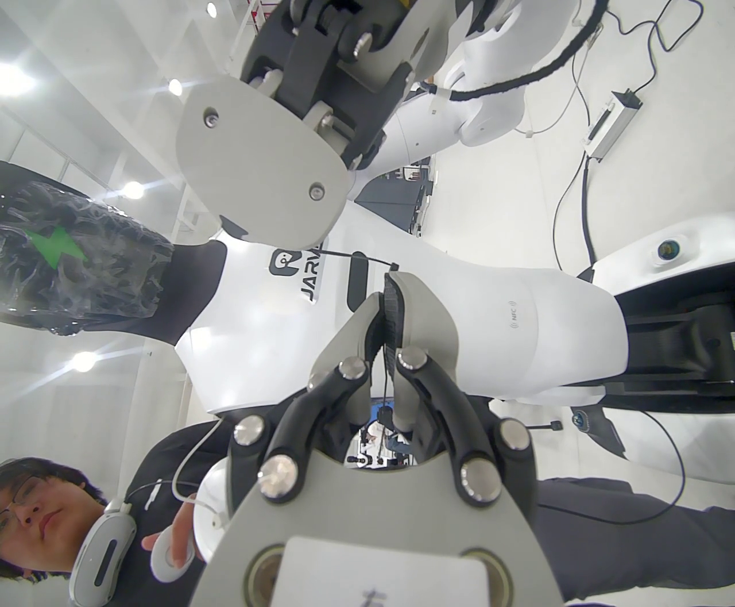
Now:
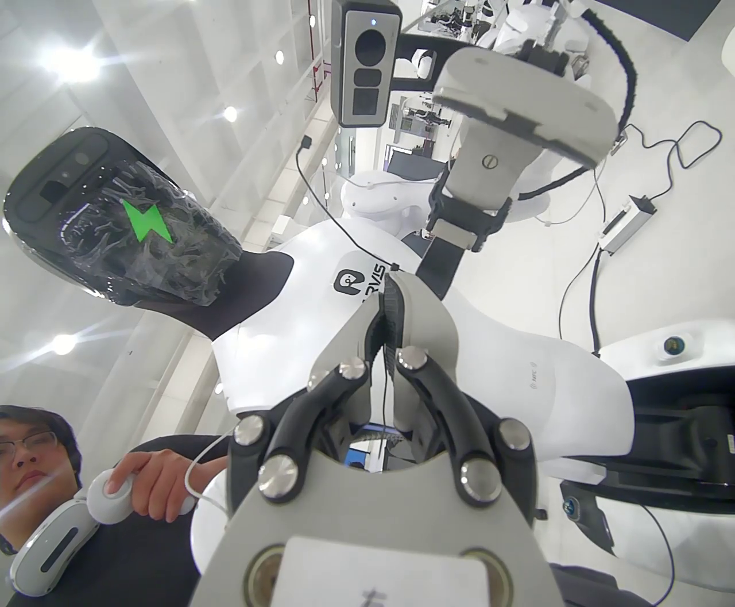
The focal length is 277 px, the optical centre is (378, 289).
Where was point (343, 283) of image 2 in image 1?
[279, 263]
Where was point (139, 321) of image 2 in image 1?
hidden
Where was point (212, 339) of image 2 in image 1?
[174, 344]
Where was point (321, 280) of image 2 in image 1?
[256, 264]
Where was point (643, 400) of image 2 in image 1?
[642, 309]
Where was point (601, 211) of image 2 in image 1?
[585, 114]
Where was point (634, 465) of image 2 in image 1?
[636, 374]
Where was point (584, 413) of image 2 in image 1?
[572, 342]
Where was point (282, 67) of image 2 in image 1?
[218, 20]
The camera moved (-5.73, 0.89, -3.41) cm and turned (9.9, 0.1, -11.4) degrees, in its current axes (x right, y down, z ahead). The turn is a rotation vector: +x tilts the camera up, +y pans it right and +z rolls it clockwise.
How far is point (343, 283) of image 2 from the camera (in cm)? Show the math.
In image 1: (279, 263)
Lens distortion: small
Corrected for the turn = (279, 263) rotated by (-9.9, -0.1, 11.4) degrees = (281, 292)
Disparity in x = 281 - 343 = -62 px
Pixels from centre = 281 - 378 = -97 px
Depth = (focal length · move right - pixels from centre · move ahead) / disparity = (277 · (-5.73) - (-97) · (-3.41)) / (-62) = (-1587.21 - 330.77) / (-62) = -1917.98 / (-62) = 30.9 cm
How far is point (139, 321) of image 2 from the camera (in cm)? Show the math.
In image 1: hidden, so can't triangulate
Depth ≈ 365.2 cm
